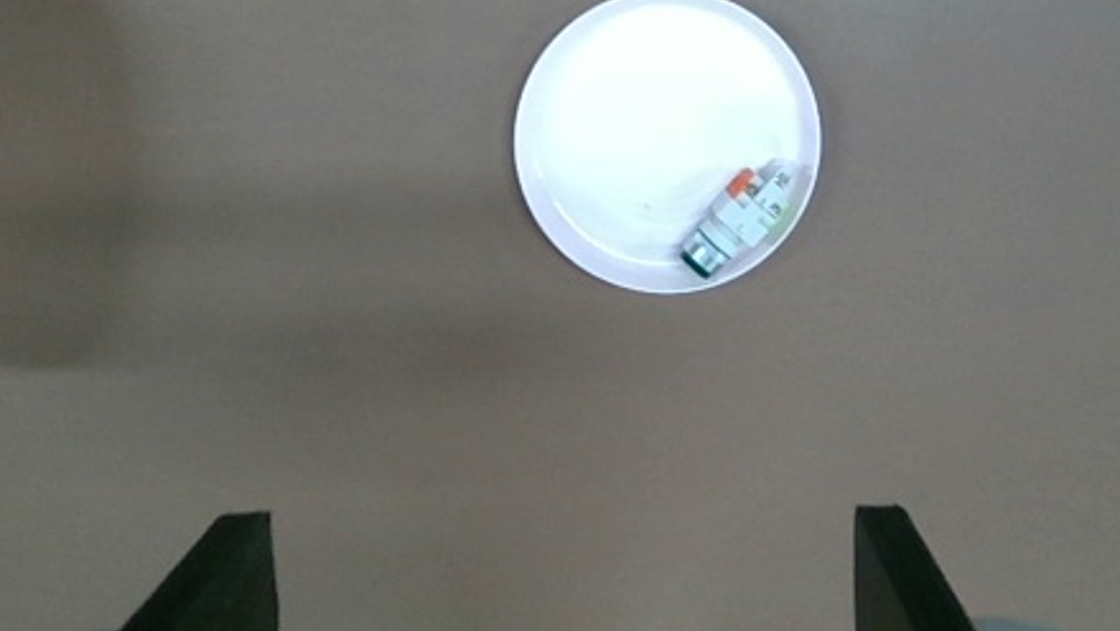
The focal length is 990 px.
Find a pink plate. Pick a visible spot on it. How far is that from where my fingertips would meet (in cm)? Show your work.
Where the fingertips would meet: at (564, 528), depth ≈ 16.4 cm
Pink plate: at (650, 128), depth ≈ 61.0 cm
Forward = object depth - fingertip depth = 61.0 - 16.4 = 44.6 cm
Right of the fingertips ≈ 2.4 cm
Down from the fingertips ≈ -8.5 cm
Straight-line distance = √(forward² + right² + down²) = √(44.6² + 2.4² + (-8.5)²) = 45.5 cm
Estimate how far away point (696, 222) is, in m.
0.616
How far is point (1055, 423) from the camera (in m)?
0.636
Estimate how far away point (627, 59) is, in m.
0.603
